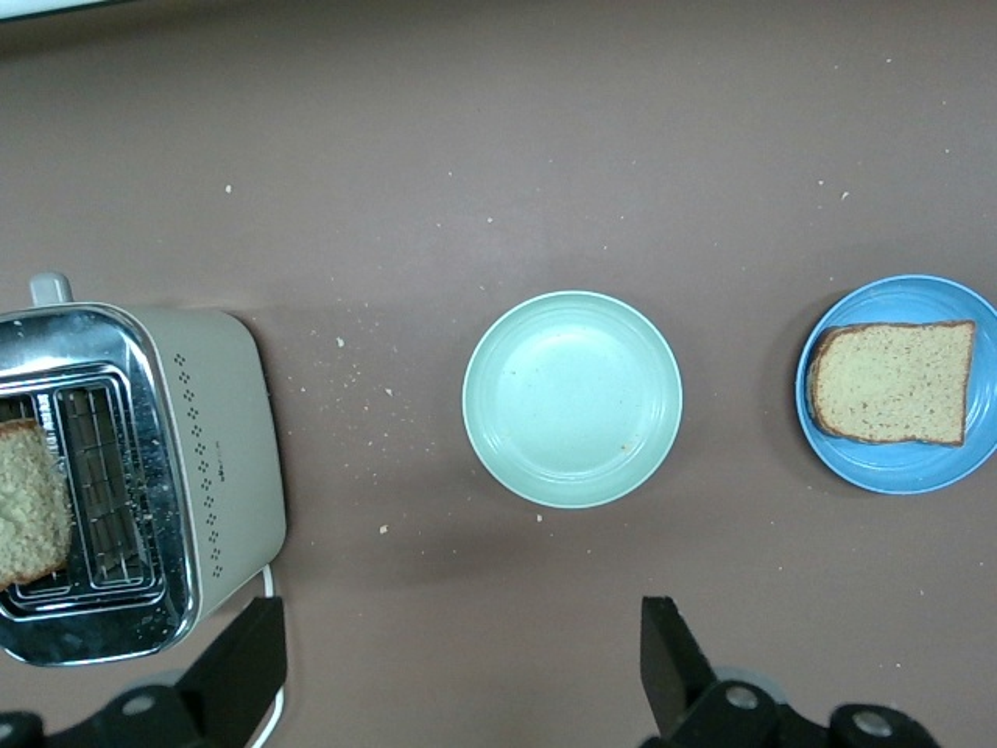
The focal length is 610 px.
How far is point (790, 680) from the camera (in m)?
0.59
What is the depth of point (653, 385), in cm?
55.6
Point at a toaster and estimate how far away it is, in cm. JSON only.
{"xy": [218, 452], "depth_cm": 46.0}
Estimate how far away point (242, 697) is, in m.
0.12
